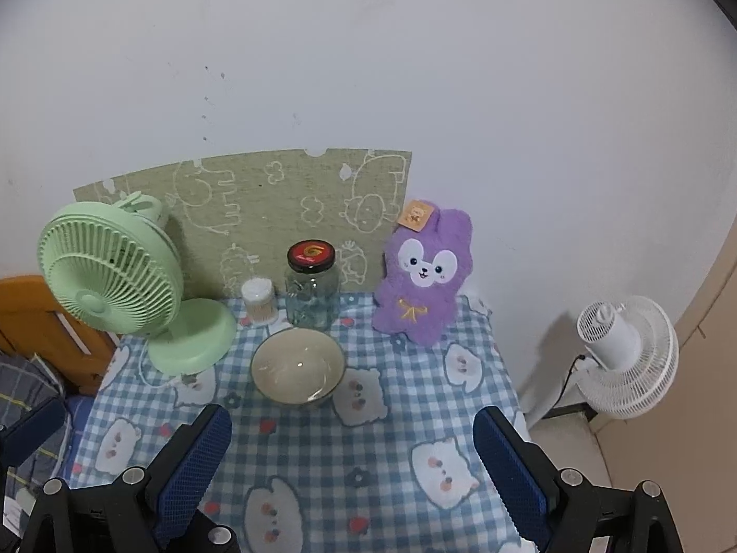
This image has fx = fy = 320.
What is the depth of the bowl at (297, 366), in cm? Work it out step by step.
Actual size ≈ 12.8 cm
Opposite edges: (250, 366), (345, 366)
Size in the image = 345 − 250 = 95 px
Depth = focal length × actual size ÷ size in the image = 320 × 12.8 ÷ 95 = 43.1 cm
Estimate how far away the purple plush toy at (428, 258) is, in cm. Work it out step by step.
Actual size ≈ 21.1 cm
Opposite edges: (409, 339), (440, 210)
Size in the image = √((440 − 409)² + (339 − 210)²) = 133 px
Depth = focal length × actual size ÷ size in the image = 320 × 21.1 ÷ 133 = 50.8 cm
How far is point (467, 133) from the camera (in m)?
0.40
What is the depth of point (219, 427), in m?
0.10
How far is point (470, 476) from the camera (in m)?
0.38
